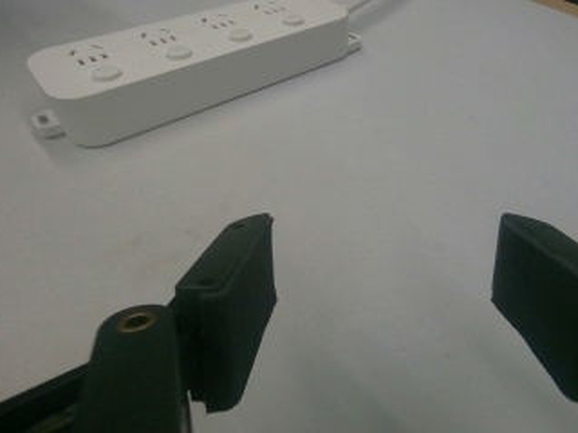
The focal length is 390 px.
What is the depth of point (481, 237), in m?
0.188
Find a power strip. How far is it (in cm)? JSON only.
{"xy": [125, 80], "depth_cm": 21.2}
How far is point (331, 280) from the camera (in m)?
0.168
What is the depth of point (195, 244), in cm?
17.8
